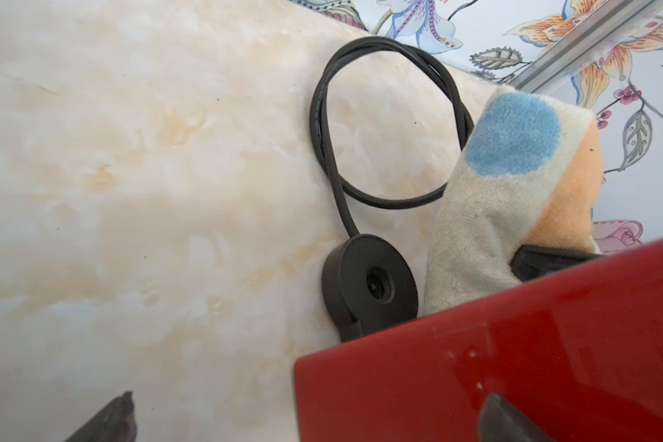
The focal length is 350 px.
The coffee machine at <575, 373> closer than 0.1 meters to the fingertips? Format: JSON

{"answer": true}

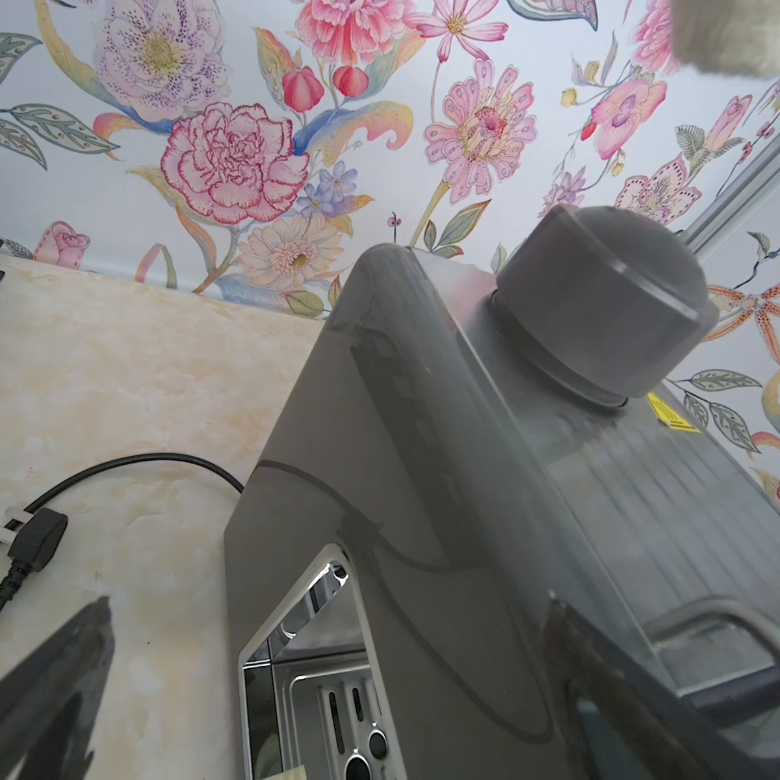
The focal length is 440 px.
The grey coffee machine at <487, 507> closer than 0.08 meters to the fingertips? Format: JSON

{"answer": true}

